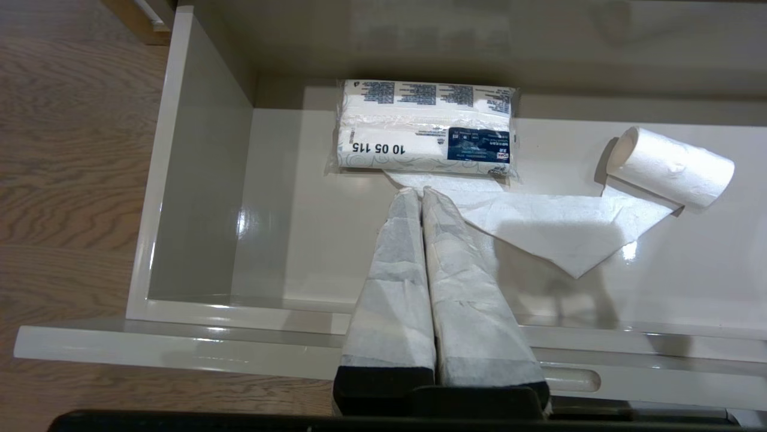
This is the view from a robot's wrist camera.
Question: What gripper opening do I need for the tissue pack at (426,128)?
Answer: The tissue pack at (426,128): about 10.0 cm.

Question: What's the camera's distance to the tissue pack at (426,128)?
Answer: Its depth is about 42.5 cm.

